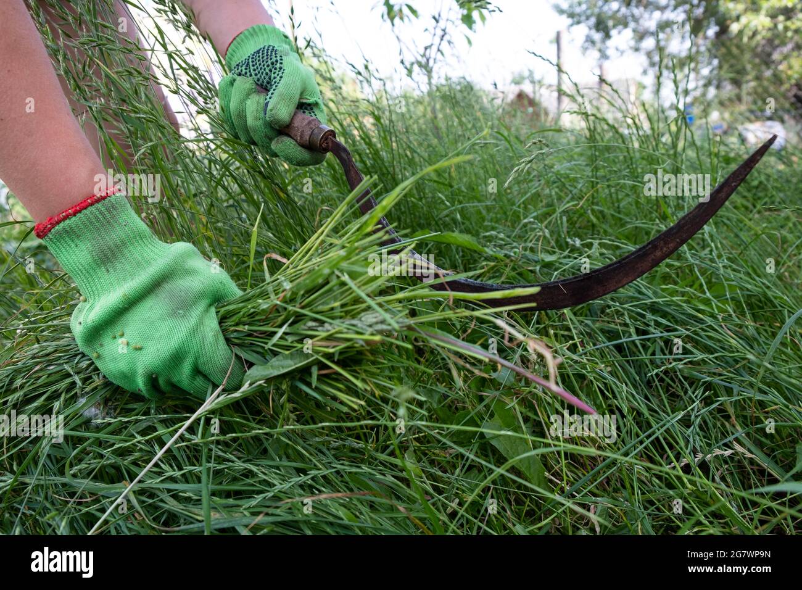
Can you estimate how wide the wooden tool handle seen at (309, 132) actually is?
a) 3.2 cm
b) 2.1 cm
a)
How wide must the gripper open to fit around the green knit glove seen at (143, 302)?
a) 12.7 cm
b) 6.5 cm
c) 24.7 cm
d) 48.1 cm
a)
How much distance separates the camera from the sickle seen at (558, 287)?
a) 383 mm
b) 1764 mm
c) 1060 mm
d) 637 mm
d)
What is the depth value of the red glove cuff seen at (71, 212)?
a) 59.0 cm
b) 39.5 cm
a)
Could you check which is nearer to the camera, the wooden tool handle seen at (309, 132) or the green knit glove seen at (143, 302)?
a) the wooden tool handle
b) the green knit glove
b)
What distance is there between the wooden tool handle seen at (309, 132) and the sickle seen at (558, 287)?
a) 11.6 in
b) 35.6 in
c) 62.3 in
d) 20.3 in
a)
